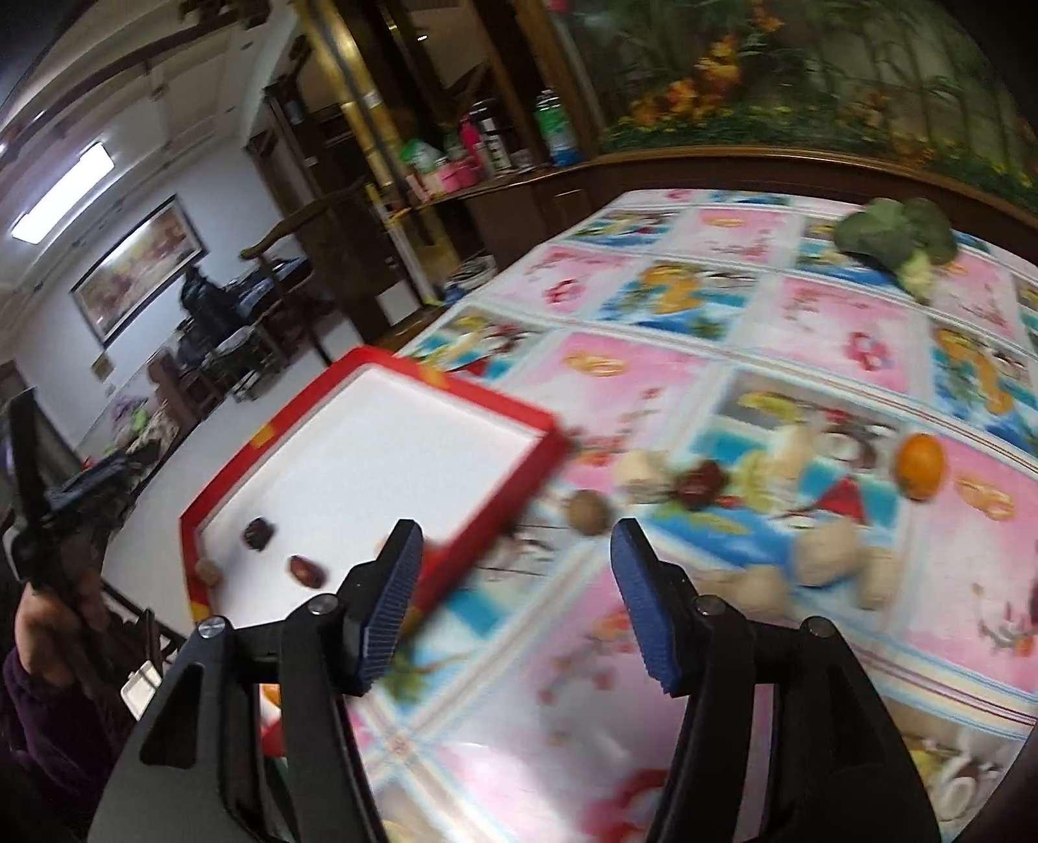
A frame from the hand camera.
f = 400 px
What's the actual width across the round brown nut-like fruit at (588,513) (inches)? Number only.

0.9

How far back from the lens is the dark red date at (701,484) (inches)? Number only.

6.7

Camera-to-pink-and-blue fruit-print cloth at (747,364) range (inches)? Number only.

9.0

